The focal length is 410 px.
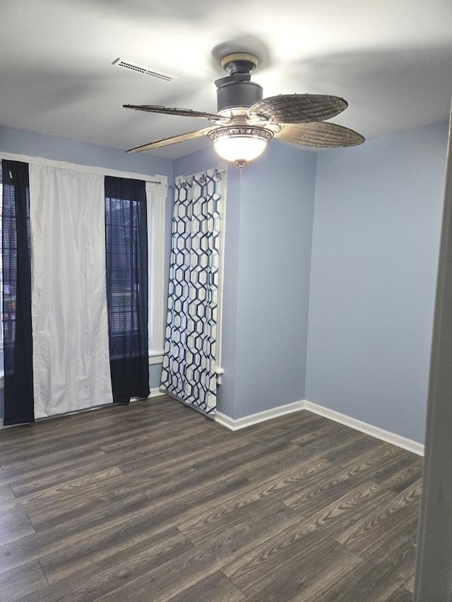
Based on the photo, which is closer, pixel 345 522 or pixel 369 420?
pixel 345 522

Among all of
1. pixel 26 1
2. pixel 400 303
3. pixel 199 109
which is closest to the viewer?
pixel 26 1

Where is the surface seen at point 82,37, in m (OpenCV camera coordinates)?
(-0.64, -1.18, 1.82)

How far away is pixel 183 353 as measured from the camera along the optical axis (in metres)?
4.04

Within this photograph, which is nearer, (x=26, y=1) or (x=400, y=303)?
(x=26, y=1)

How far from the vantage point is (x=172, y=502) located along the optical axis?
2.46m

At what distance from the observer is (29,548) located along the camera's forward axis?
2.06 metres

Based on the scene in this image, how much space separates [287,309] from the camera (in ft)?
12.5

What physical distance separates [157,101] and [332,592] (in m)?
2.85

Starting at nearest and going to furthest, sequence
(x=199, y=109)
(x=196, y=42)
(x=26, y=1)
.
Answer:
(x=26, y=1) → (x=196, y=42) → (x=199, y=109)

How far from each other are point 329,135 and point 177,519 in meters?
2.20

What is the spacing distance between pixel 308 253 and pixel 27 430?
2.95 m

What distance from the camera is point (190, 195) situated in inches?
155

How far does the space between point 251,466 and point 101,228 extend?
2441mm

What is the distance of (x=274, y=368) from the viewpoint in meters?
3.77

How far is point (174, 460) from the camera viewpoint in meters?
2.97

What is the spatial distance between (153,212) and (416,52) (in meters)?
2.77

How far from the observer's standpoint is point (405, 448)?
10.6ft

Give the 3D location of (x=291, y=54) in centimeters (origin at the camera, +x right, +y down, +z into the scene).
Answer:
(31, -119, 196)

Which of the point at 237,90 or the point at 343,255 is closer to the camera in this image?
the point at 237,90

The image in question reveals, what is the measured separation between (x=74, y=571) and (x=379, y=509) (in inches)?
67.5

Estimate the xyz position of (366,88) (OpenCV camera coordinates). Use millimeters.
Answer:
(802, -1209, 2314)

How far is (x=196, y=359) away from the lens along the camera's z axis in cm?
385
